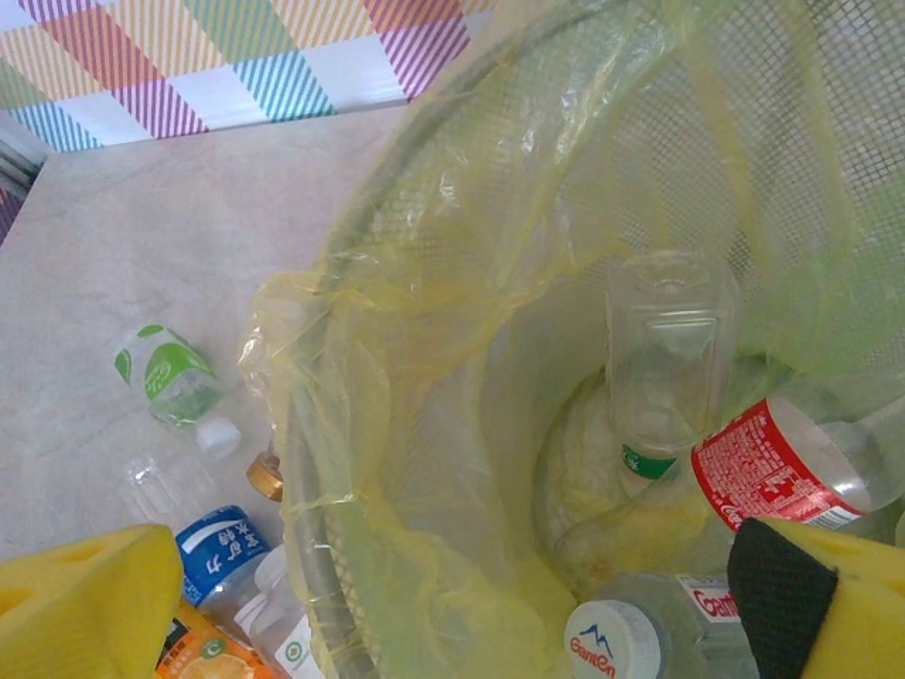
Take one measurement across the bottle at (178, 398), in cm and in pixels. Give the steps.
Physical size ≈ 6.1 cm
Edge pixels: (158, 419), (210, 367)
Apparent size = √((210 − 158)² + (419 − 367)²) = 74 px
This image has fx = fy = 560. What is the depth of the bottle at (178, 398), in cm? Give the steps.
Depth = focal length × physical size / apparent size = 560 × 6.1 / 74 = 46.2 cm
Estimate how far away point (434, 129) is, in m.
0.179
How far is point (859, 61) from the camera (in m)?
0.185
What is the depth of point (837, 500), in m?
0.242
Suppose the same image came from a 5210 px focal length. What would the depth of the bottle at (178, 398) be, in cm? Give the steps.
Depth = focal length × physical size / apparent size = 5210 × 6.1 / 74 = 429.5 cm
